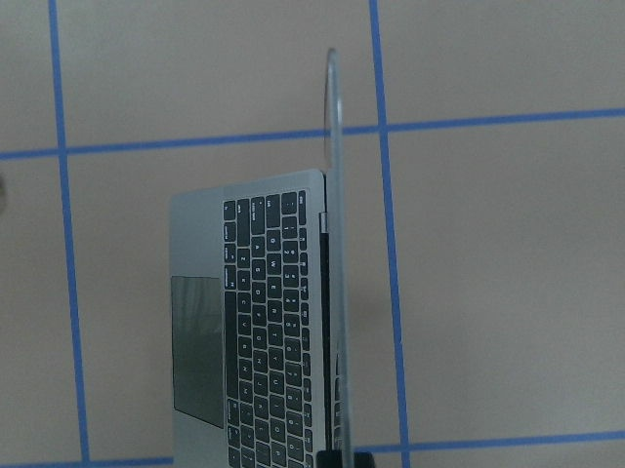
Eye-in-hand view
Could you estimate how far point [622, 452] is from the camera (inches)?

Roughly 21.7in

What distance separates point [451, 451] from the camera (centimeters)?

Roughly 55.7cm

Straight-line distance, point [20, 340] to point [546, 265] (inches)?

Roughly 26.0in

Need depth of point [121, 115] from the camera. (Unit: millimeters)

Roughly 565mm

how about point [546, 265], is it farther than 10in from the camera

Yes

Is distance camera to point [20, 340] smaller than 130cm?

Yes

